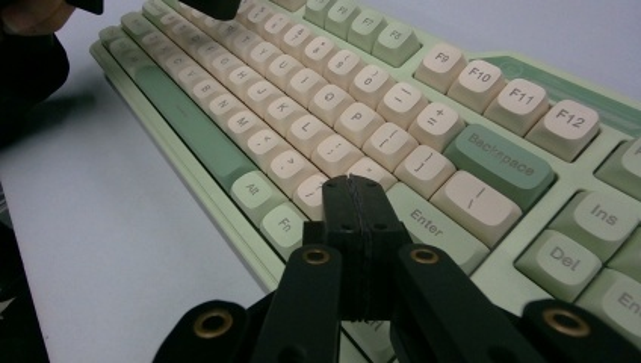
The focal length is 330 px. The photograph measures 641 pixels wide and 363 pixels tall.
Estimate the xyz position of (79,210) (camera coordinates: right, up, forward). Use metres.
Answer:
(-0.141, -0.018, 0.191)

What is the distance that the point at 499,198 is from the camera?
0.116m

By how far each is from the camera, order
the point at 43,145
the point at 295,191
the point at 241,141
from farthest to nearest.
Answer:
the point at 43,145 > the point at 241,141 > the point at 295,191

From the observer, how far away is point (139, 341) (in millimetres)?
145

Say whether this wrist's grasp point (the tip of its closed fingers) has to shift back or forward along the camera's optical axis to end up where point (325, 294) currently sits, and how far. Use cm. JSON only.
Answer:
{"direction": "back", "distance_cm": 5.5}

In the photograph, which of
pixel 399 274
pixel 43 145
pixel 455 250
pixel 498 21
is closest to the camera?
pixel 399 274

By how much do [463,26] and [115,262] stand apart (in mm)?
248

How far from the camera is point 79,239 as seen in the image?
7.10 inches

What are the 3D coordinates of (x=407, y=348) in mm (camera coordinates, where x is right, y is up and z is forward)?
(16, -31, 61)

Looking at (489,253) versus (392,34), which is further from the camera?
(392,34)

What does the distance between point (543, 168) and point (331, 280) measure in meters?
0.097

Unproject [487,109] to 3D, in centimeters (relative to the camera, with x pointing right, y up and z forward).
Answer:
(7.0, 3.0, 13.7)

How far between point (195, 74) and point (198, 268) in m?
0.109

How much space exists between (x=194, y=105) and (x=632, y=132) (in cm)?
19.7

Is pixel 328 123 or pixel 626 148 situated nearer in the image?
pixel 626 148

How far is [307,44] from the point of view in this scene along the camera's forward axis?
7.08 inches

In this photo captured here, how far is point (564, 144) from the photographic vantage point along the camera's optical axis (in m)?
0.120

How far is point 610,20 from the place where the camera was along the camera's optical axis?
0.192m

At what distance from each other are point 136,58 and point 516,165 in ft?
0.743

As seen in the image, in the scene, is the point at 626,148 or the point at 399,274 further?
the point at 626,148

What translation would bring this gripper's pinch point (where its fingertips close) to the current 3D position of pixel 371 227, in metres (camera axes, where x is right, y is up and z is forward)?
(0.002, -0.004, -0.041)

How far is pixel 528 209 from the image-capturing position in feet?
0.387

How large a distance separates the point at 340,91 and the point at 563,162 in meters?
0.096

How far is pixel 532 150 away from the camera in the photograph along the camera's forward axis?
0.127m

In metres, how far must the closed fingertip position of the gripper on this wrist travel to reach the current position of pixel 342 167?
0.029

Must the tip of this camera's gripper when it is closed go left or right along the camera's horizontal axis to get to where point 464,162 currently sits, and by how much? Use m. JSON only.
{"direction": "right", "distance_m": 0.047}

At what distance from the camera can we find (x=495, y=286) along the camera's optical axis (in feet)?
0.355
